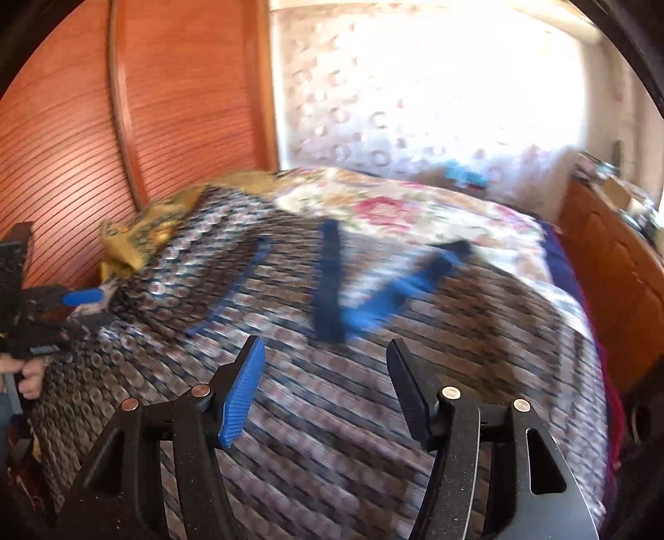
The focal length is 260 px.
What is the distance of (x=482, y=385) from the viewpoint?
156 millimetres

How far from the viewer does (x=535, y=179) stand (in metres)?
1.287

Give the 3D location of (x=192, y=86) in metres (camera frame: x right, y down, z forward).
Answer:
(-0.502, -0.703, 0.654)

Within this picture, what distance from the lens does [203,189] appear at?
1.144ft

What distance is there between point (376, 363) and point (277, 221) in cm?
26.3

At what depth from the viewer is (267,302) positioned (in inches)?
9.69

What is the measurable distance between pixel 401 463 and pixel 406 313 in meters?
0.134

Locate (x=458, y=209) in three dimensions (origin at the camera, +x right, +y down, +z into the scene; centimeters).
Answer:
(58.0, -28.9, 98.7)

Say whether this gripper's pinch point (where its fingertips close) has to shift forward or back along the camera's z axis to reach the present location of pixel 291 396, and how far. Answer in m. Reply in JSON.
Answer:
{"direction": "forward", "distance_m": 0.042}

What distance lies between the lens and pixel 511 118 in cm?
113.7

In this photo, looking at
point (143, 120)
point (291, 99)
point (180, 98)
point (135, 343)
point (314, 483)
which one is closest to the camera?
point (314, 483)

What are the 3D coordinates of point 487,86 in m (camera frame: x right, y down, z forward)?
(1.080, -1.262, 1.085)

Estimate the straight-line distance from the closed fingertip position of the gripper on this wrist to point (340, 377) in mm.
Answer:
68

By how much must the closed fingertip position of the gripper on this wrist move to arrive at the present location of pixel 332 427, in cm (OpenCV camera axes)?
(0.3, 6.8, 2.2)

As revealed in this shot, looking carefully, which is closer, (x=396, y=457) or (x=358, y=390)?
(x=396, y=457)

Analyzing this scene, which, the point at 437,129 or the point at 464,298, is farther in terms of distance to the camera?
the point at 437,129

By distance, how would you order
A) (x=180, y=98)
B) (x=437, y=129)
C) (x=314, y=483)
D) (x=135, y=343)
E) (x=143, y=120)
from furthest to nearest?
(x=437, y=129), (x=180, y=98), (x=143, y=120), (x=135, y=343), (x=314, y=483)

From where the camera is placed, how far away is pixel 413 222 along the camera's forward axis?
3.007 feet

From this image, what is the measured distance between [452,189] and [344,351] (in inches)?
66.89

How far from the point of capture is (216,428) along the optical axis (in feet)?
0.197

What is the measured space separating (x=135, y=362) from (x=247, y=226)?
0.241 meters

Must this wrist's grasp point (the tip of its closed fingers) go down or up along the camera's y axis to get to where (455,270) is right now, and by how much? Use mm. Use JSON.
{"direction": "up", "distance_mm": 42}

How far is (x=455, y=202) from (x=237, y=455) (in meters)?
1.200

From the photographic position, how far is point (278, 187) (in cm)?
113.8

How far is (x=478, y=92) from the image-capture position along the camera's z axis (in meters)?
1.147

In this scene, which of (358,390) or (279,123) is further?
(279,123)

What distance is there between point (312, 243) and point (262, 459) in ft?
0.823
